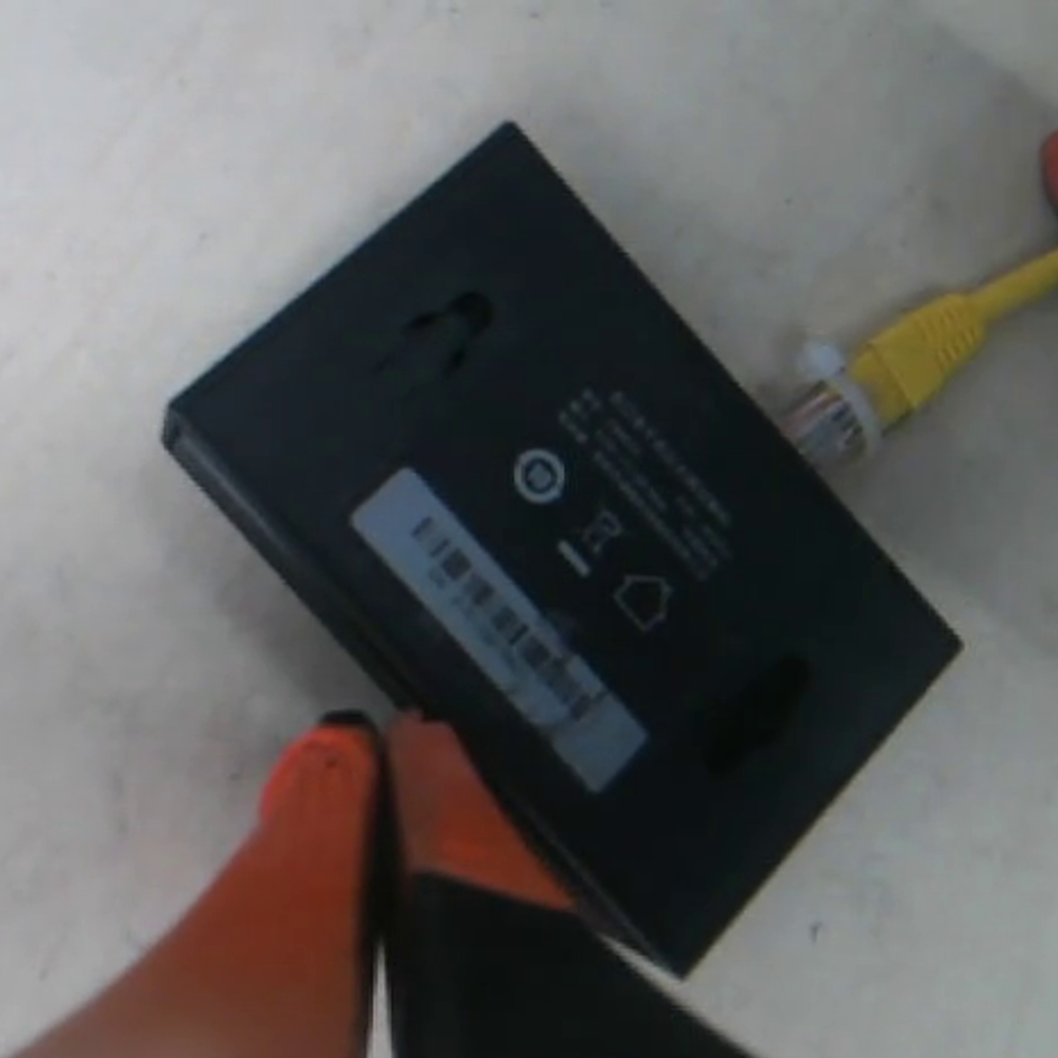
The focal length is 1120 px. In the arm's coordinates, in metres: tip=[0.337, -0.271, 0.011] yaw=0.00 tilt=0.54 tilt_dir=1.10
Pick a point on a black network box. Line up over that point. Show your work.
Black network box: at (483, 449)
Going straight down, the gripper lands at: (332, 764)
Offset right in the image ≈ 0.010 m
Offset up in the image ≈ 0.037 m
Image right, in the arm's axes = (cos(yaw), sin(yaw)) = (cos(0.00), sin(0.00)) = (1.000, 0.000)
Image up, in the arm's axes = (-sin(yaw), cos(yaw)) = (0.000, 1.000)
Move = offset right · image right + offset up · image up = 0.010 · (1.000, 0.000) + 0.037 · (0.000, 1.000) = (0.010, 0.037) m
New position = tip + move = (0.337, -0.271) + (0.010, 0.037) = (0.347, -0.234) m
Distance to move = √(0.010² + 0.037²) = 0.038 m
Lined up to begin with (within 0.02 m)? 0.038 ≥ 0.02, so no
